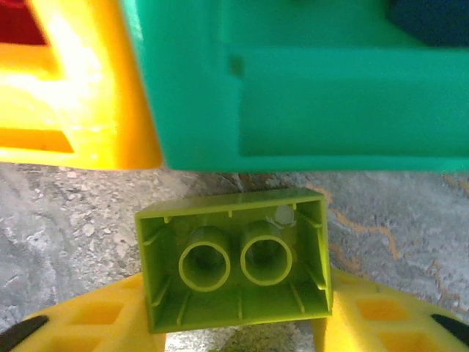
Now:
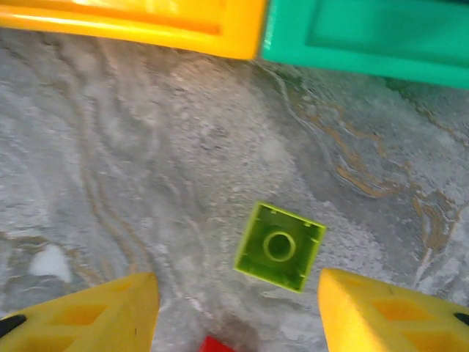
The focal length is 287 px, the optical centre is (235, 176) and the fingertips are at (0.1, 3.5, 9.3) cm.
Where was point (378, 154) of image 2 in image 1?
[390, 255]
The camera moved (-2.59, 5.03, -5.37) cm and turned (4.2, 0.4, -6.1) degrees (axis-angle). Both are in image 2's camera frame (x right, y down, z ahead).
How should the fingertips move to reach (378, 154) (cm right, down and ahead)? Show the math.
In image 1: (390, 255)
Lens distortion: small
With the camera's turn undone = (390, 255) rotated by (-4.2, -0.4, 6.1) degrees = (381, 294)
Parallax in y = 294 − 154 = 140 px
Pixels from centre = 294 − 176 = 118 px
Depth = (focal length × move down − pixels from centre × move ahead) ÷ parallax = (287 × 5.03 − 118 × (-5.37)) ÷ 140 = (1443.61 − (-633.66)) ÷ 140 = 2077.27 ÷ 140 = 14.8 cm
Right of the camera = (x − centre x) × depth ÷ focal length = (378 − 235) × 14.8 ÷ 287 = 7.4 cm
Down from the camera = (y − centre y) × depth ÷ focal length = (154 − 176) × 14.8 ÷ 287 = -1.1 cm
Offset = (right, down, depth) − fingertips = (7.4, -1.1, 14.8) − (0.1, 3.5, 9.3) = (7.3, -4.6, 5.5) cm
Would closing now pinch that exact spot? no
